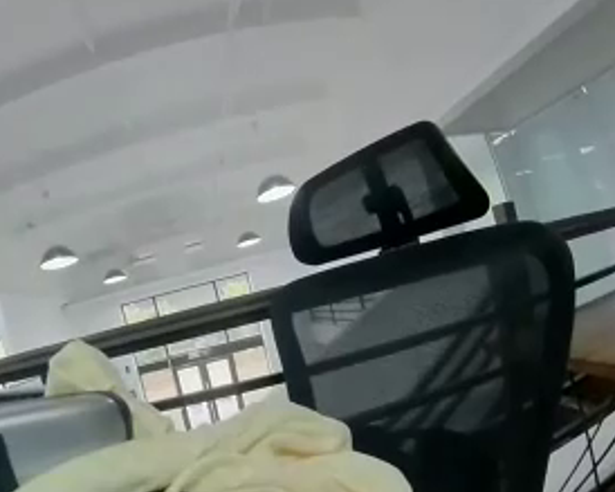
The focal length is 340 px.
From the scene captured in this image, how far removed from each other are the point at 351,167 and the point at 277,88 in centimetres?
423.3

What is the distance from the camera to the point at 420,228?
0.606m

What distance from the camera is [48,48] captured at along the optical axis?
2371 mm

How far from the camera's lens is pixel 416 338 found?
1.836 ft

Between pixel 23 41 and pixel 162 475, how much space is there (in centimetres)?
361.2

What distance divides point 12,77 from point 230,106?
2617 mm

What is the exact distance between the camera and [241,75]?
13.050 feet

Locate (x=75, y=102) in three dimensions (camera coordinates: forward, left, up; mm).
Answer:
(3093, 2335, 1731)

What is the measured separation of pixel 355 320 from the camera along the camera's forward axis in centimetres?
62.7

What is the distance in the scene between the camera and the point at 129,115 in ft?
12.142

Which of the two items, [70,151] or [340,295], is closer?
[340,295]

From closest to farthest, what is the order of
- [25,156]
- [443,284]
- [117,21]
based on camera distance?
[443,284] < [117,21] < [25,156]

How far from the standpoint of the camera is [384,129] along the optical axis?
4377 millimetres

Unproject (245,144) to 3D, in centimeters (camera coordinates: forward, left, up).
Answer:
(524.9, 87.0, 156.0)

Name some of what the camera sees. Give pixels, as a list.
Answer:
- cloth (337, 461)

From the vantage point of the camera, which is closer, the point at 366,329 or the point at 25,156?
the point at 366,329

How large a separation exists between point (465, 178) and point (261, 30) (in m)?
3.709

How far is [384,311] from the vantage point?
23.59 inches
